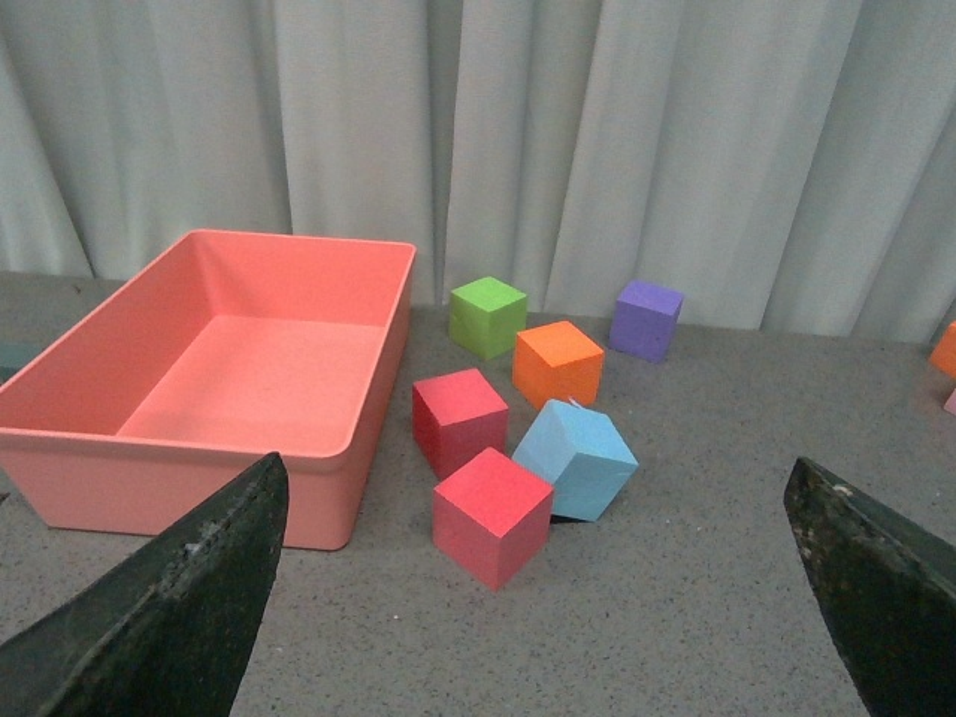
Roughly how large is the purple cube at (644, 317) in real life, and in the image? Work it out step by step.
Actual size ~ 7.8 cm
Edge pixels: (634, 354), (654, 286)
Apparent size = sqrt((654 - 634)**2 + (354 - 286)**2) = 71 px
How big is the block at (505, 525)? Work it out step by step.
Actual size ~ 8.4 cm
Edge pixels: (446, 478), (537, 551)
Apparent size = sqrt((537 - 446)**2 + (551 - 478)**2) = 117 px
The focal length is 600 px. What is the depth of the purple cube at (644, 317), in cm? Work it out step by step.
Depth = focal length * actual size / apparent size = 600 * 7.8 / 71 = 65.9 cm
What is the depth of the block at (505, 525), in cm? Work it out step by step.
Depth = focal length * actual size / apparent size = 600 * 8.4 / 117 = 43.1 cm
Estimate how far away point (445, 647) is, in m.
0.37
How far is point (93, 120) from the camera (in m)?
0.66
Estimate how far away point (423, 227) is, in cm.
69.0
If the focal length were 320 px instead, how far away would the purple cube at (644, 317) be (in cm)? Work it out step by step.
Depth = focal length * actual size / apparent size = 320 * 7.8 / 71 = 35.2 cm
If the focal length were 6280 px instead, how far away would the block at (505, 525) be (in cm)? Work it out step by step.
Depth = focal length * actual size / apparent size = 6280 * 8.4 / 117 = 450.9 cm
